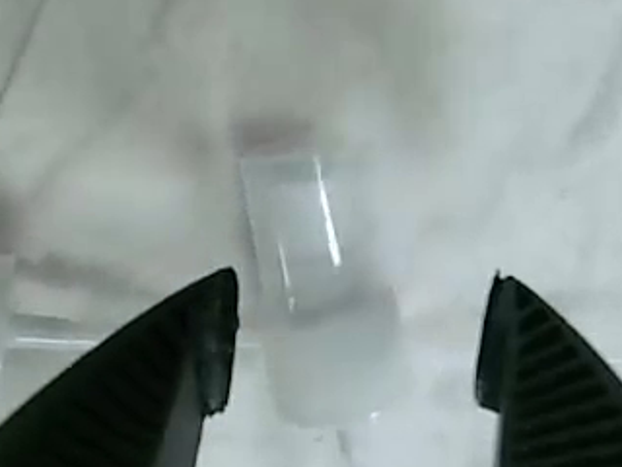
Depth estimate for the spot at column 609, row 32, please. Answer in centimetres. about 14.4 centimetres
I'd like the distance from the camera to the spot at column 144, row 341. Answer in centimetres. about 12.2 centimetres
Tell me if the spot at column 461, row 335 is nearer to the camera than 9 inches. yes
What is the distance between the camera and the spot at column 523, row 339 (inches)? about 4.8 inches
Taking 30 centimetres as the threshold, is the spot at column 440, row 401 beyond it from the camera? no
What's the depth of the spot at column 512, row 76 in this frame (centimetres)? about 14.6 centimetres
